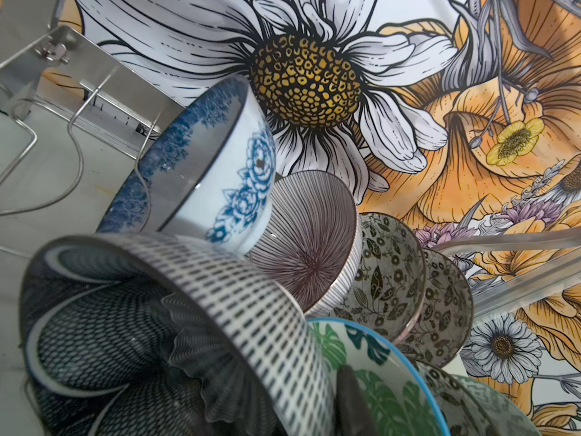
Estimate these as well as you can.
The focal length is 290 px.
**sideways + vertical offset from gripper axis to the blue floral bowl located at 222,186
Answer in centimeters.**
left by 3.8 cm, then up by 4.5 cm

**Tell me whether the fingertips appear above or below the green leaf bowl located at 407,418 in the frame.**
above

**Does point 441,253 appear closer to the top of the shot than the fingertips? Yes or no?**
yes

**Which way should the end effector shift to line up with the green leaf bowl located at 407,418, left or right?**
right

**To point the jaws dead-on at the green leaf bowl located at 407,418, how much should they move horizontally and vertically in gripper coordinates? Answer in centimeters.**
right by 3.8 cm, then down by 4.3 cm

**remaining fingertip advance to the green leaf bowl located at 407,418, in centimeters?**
1.4 cm

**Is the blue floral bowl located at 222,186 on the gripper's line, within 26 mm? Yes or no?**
no

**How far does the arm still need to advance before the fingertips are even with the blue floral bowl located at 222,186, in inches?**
1.9 in

